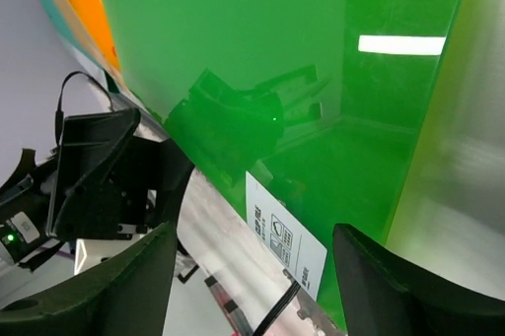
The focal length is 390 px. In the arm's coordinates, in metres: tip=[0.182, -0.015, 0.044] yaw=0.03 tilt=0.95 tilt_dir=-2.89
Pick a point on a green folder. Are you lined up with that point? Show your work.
Green folder: pixel (285, 52)
Where the gripper would land, going straight down: (338, 174)
Gap right in the image ~ -0.044 m
Gap up in the image ~ 0.031 m
Image right, in the arm's axes = (cos(yaw), sin(yaw)) = (cos(0.03), sin(0.03)) = (1.000, 0.030)
Image up, in the arm's axes = (-sin(yaw), cos(yaw)) = (-0.030, 1.000)
Move = gap right * image right + gap up * image up = -0.044 * (1.000, 0.030) + 0.031 * (-0.030, 1.000) = (-0.045, 0.030) m
Target = tip + move = (0.182, -0.015) + (-0.045, 0.030) = (0.137, 0.015) m
Distance to move = sqrt((-0.045)**2 + 0.030**2) = 0.054 m
Lined up (within 0.02 m)? 0.054 >= 0.02, so no
